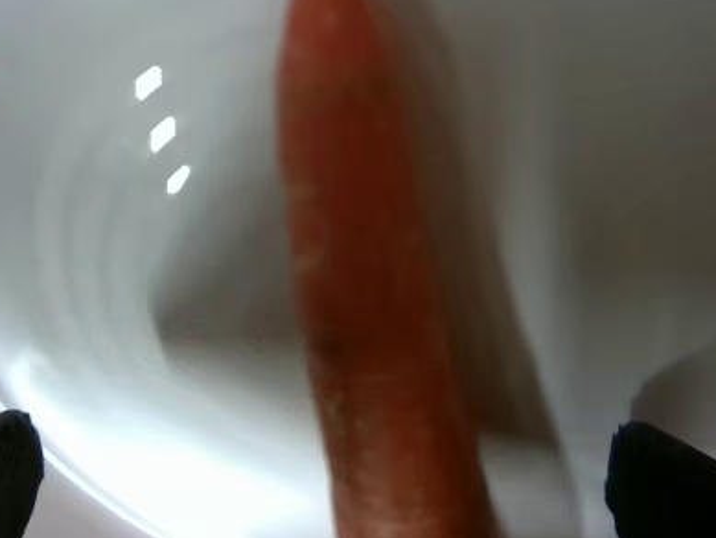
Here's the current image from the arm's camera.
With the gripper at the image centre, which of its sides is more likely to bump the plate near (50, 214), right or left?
Left
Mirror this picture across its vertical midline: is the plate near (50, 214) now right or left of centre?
Right
